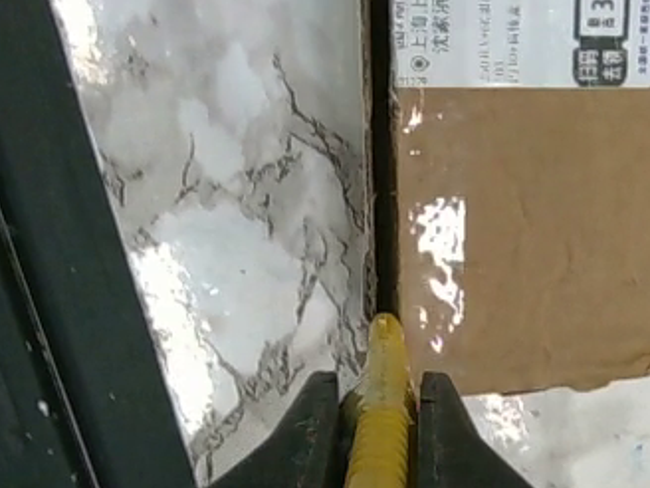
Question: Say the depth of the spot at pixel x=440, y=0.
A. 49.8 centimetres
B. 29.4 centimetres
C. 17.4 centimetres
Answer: C

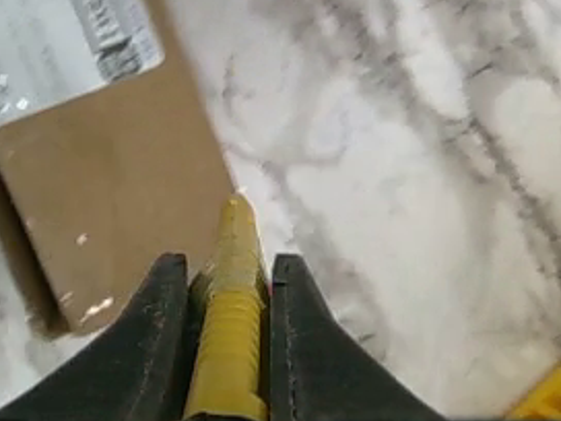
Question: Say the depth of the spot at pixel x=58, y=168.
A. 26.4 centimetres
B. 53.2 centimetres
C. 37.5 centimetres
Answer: A

